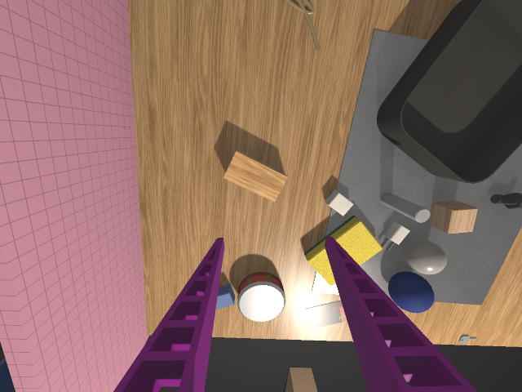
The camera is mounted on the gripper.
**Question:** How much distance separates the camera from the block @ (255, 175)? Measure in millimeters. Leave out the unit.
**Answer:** 307

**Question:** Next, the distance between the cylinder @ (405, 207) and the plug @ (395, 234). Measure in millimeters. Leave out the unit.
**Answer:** 78

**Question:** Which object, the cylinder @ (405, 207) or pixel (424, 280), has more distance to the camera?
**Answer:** pixel (424, 280)

